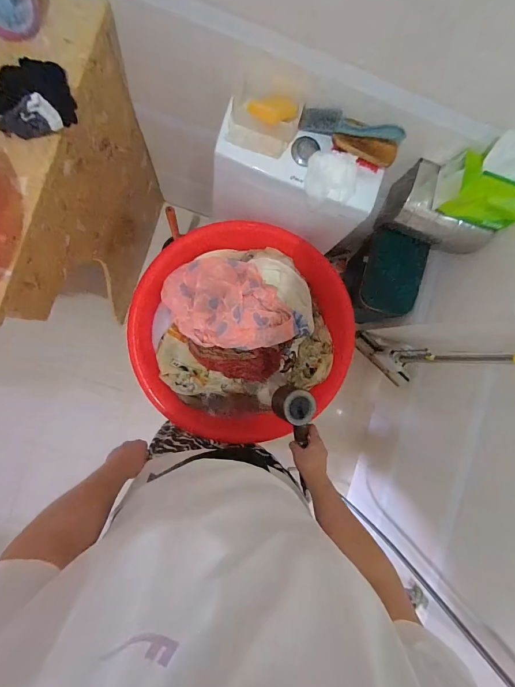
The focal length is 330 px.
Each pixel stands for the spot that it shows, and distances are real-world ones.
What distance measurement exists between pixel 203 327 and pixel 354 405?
986 millimetres

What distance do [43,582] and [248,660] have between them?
17.6 cm

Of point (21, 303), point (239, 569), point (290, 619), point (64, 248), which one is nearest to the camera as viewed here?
point (290, 619)

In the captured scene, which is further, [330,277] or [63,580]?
[330,277]

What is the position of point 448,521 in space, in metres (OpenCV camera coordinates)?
(0.534, 0.496, 0.935)

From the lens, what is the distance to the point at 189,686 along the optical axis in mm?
189

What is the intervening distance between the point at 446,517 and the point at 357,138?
0.999m

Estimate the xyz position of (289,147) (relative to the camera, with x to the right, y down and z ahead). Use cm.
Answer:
(6.4, -39.6, 66.4)

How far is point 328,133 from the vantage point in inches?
25.50

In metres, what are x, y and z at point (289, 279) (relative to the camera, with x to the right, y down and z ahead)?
(0.080, -0.165, 0.847)

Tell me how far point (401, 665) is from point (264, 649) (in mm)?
105

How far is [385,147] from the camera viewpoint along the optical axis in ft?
2.135

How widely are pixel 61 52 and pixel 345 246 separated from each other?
0.878 meters

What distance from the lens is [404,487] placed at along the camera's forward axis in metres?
1.158

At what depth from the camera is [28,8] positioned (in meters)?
0.506

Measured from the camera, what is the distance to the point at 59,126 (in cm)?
51.5

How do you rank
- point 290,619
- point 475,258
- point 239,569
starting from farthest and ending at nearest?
1. point 475,258
2. point 239,569
3. point 290,619

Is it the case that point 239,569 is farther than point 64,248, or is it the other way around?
point 64,248

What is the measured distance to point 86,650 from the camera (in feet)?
0.640

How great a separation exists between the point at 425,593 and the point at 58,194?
130.6 cm

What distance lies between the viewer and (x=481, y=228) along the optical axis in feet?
2.325

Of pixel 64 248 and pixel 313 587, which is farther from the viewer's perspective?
pixel 64 248

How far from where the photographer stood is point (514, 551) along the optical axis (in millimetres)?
747
